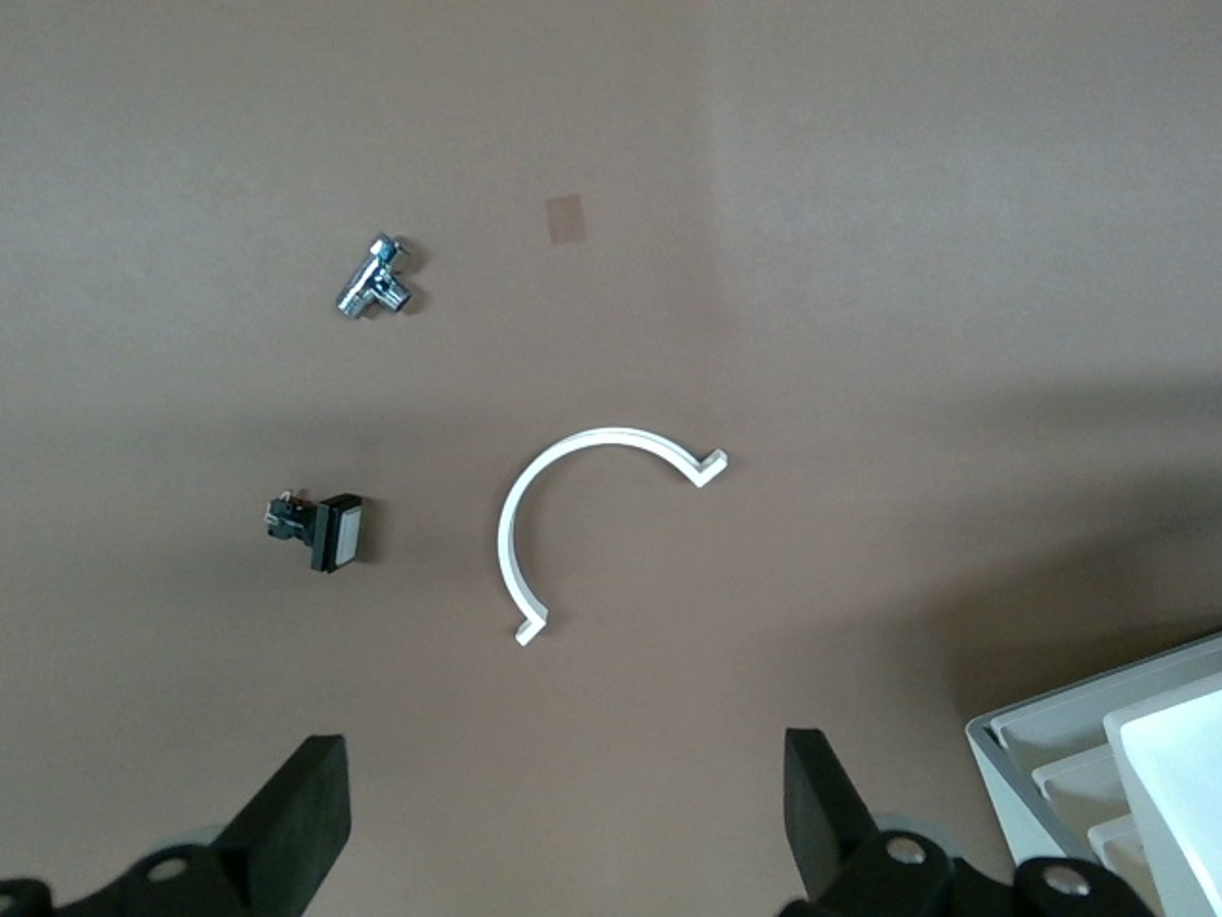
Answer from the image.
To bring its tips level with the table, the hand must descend 36.6cm.
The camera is 51.4cm above the table.
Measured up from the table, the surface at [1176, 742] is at 20.9cm.
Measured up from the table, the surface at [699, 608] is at 0.0cm.
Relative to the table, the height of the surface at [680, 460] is 1.8cm.
